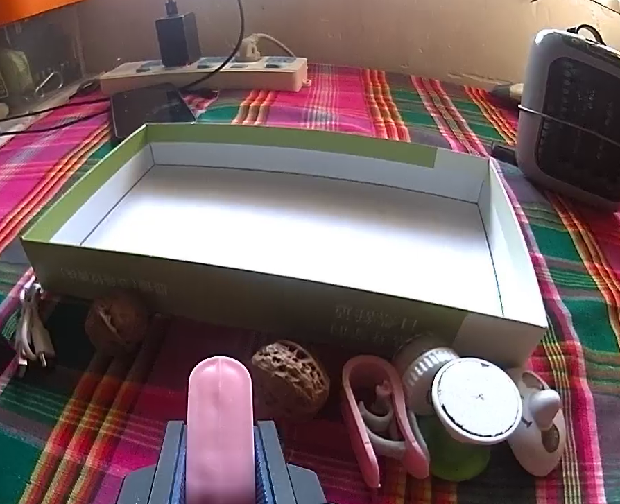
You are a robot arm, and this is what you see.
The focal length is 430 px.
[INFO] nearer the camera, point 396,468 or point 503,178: Point 396,468
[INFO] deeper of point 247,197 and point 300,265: Point 247,197
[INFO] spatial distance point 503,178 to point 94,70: 24.8 inches
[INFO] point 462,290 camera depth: 8.4 inches
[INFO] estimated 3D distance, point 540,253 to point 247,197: 7.7 inches
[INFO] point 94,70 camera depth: 24.0 inches
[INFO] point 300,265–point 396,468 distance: 4.5 inches
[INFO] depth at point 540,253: 9.9 inches
